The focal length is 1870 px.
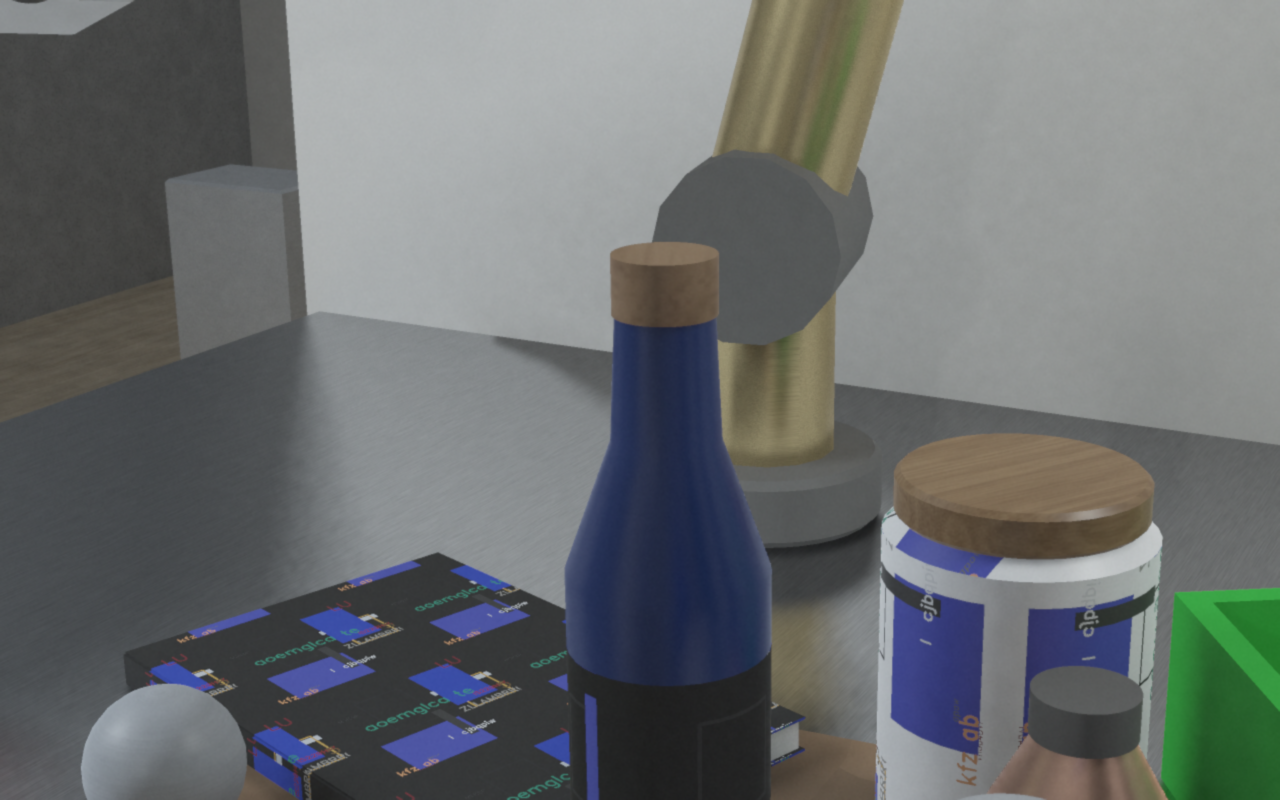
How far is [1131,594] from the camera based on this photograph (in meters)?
0.57

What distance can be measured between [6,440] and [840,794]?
24.82 inches

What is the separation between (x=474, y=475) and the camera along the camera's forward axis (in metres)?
1.04

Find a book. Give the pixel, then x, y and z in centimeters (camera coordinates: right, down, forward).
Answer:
(397,687), at (-9.7, 11.5, 75.0)

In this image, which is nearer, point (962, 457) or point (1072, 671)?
point (1072, 671)

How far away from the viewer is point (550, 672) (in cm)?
76.1

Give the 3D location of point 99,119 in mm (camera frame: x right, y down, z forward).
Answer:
(-1220, -633, 4221)

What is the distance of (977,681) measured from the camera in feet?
1.89

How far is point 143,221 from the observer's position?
4386mm

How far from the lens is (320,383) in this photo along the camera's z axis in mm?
1220

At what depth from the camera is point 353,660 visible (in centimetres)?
77.5

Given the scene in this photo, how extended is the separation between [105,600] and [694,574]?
1.490ft

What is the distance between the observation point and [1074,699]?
0.50m

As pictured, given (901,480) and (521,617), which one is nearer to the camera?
(901,480)

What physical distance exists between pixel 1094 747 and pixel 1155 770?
0.751 ft

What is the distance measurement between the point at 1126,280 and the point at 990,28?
167mm

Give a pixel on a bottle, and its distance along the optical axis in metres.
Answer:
(668, 562), 0.513 metres

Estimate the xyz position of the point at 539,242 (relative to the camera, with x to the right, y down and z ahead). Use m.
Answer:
(-0.069, -0.109, 1.288)
